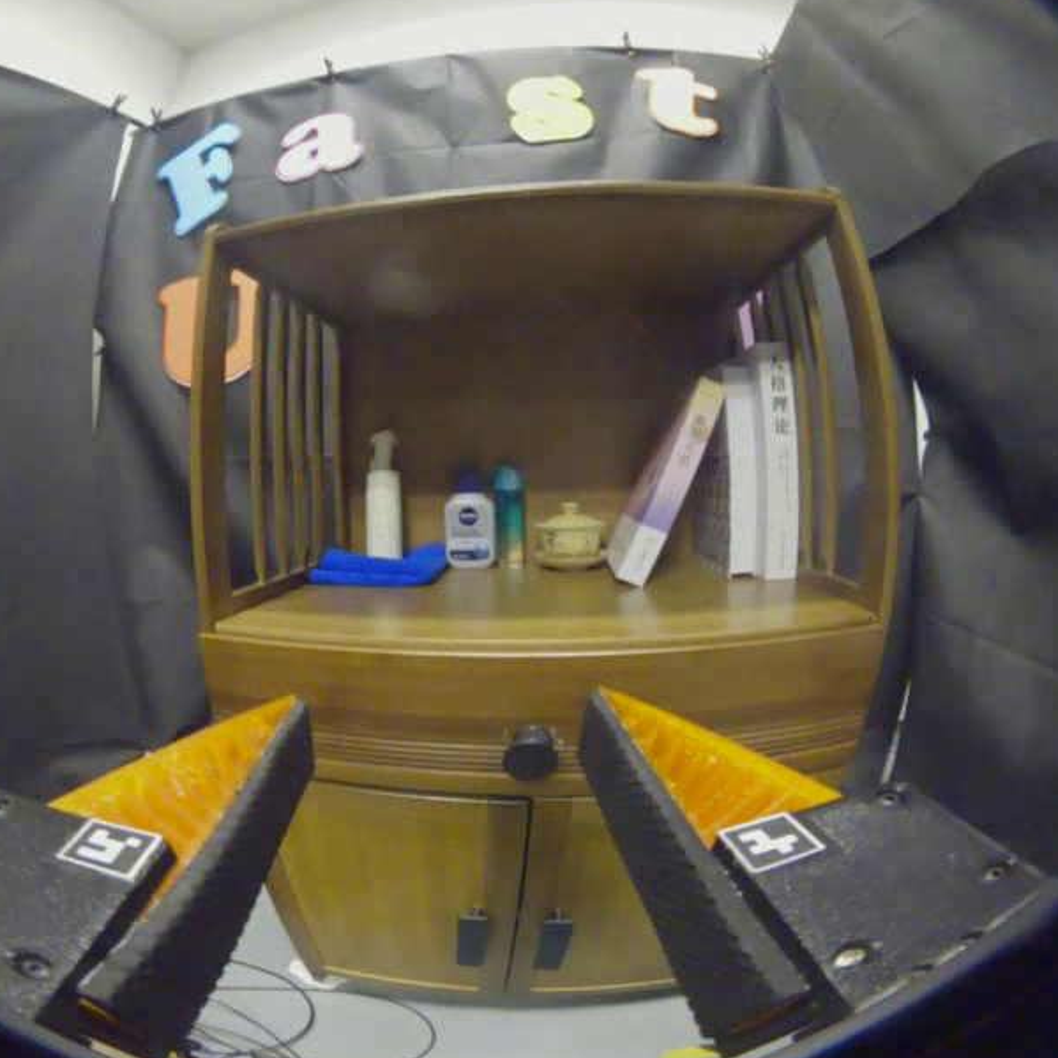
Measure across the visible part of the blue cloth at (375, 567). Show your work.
True size ≈ 15.0 cm
Edges: (307, 572), (445, 562)
Size in pixels = √((445 - 307)² + (572 - 562)²) = 138 px
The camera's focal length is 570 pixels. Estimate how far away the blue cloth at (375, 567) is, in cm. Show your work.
Distance from the camera = focal length · true size / size in pixels = 570 · 15.0 / 138 = 62.0 cm
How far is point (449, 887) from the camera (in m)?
0.372
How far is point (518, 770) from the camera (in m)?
0.327
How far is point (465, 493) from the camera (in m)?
0.682
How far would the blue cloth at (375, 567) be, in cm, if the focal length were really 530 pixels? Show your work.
Distance from the camera = focal length · true size / size in pixels = 530 · 15.0 / 138 = 57.6 cm
